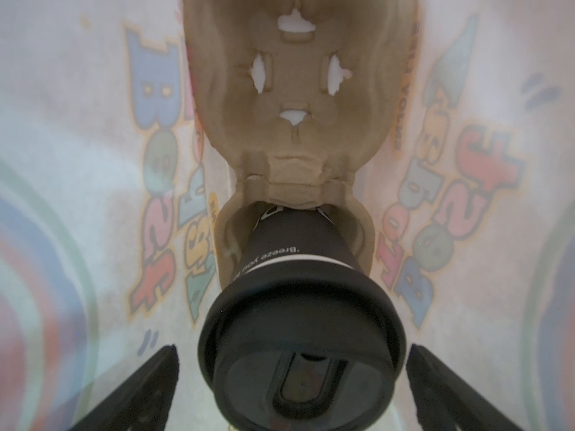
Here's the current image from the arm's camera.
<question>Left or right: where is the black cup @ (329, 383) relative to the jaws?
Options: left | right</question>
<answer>right</answer>
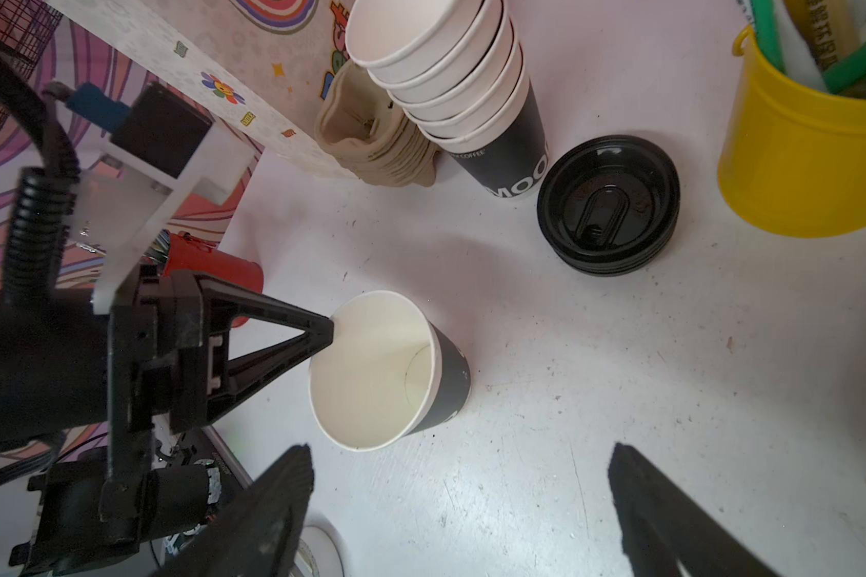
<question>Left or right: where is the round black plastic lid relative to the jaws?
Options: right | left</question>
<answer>right</answer>
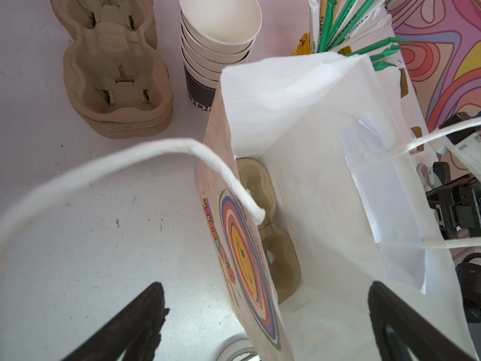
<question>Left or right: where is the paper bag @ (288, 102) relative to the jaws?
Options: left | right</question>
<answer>right</answer>
